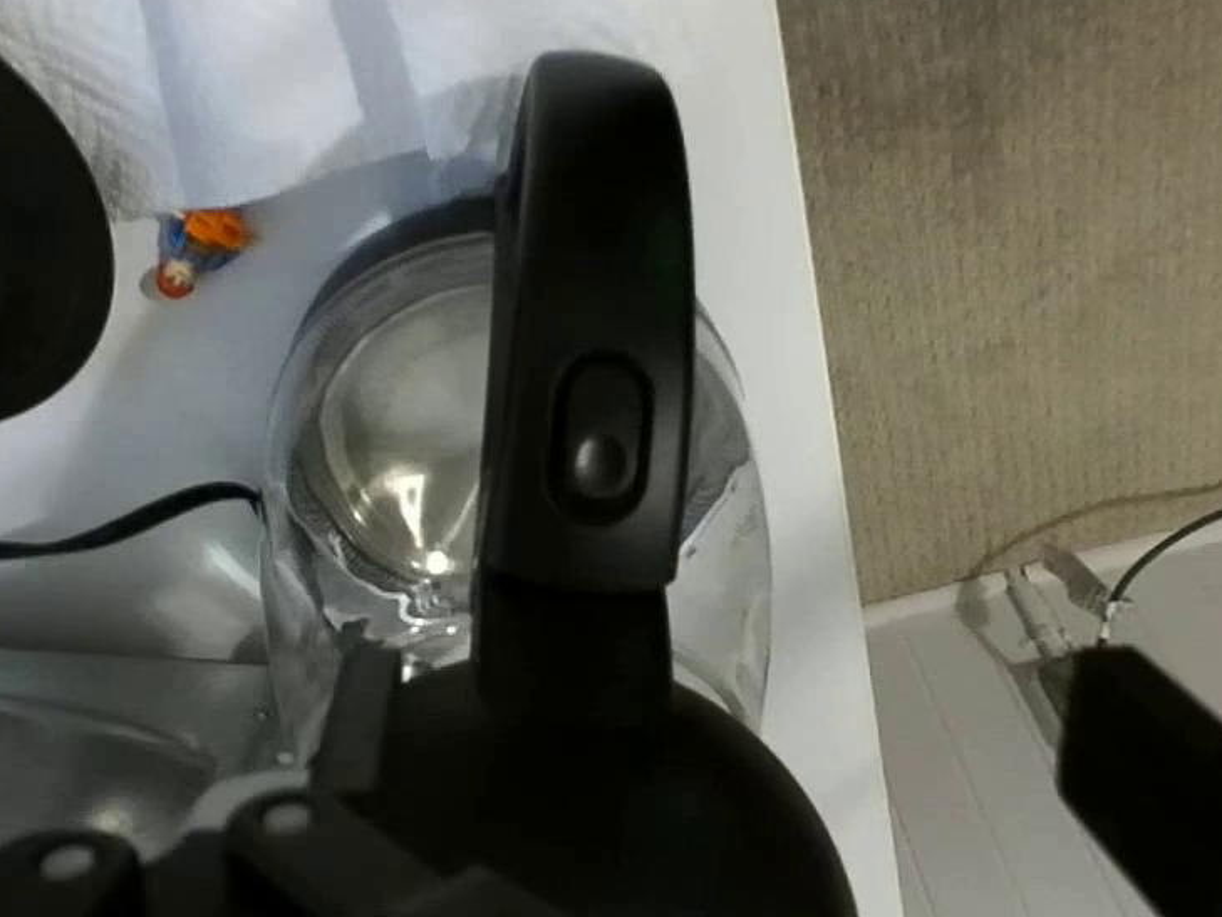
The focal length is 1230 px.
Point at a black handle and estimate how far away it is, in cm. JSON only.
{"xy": [595, 242], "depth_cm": 24.6}
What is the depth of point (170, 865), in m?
0.116
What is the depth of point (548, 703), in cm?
23.2
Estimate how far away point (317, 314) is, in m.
0.381
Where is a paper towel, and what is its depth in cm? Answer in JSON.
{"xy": [245, 66], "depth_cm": 33.0}
